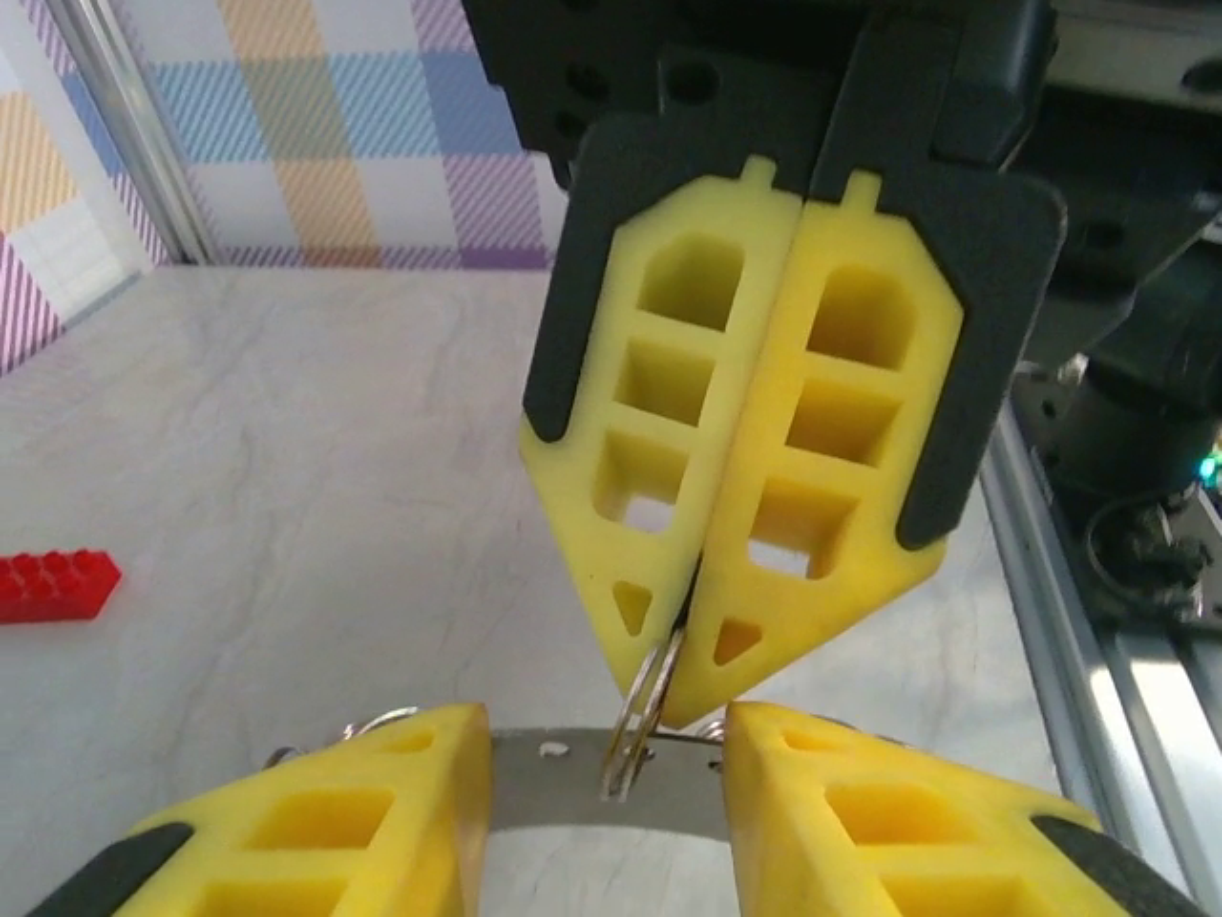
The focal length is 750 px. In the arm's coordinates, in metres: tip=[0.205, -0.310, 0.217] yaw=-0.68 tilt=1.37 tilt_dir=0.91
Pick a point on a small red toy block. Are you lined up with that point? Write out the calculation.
Small red toy block: pixel (44, 587)
Where the gripper would land if lowered straight down: (610, 768)
Gap right in the image ≈ -0.301 m
Gap up in the image ≈ 0.209 m
Image right, in the arm's axes = (cos(yaw), sin(yaw)) = (cos(-0.68), sin(-0.68)) = (0.778, -0.629)
Image up, in the arm's axes = (-sin(yaw), cos(yaw)) = (0.629, 0.778)
Move = gap right × image right + gap up × image up = -0.301 × (0.778, -0.629) + 0.209 × (0.629, 0.778) = (-0.103, 0.352) m
Goal = tip + move = (0.205, -0.310) + (-0.103, 0.352) = (0.102, 0.042) m
Length of the move = √((-0.103)² + 0.352²) = 0.367 m
Lined up (within 0.02 m)? 0.367 ≥ 0.02, so no
